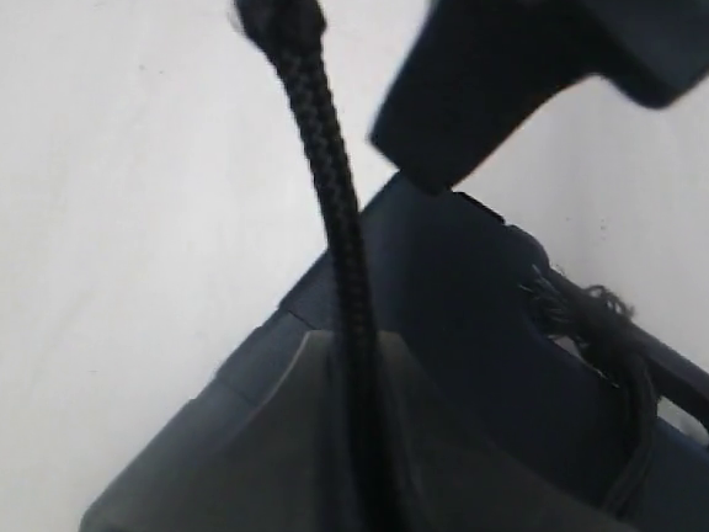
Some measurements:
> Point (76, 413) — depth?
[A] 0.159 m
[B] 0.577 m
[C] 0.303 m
[C]
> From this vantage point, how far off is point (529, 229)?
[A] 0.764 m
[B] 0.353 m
[B]
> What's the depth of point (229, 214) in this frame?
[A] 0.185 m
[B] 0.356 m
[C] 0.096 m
[B]
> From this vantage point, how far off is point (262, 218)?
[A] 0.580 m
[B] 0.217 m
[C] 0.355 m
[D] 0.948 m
[C]
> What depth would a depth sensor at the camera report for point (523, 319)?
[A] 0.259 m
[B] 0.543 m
[A]
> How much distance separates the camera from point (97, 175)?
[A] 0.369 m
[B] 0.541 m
[A]
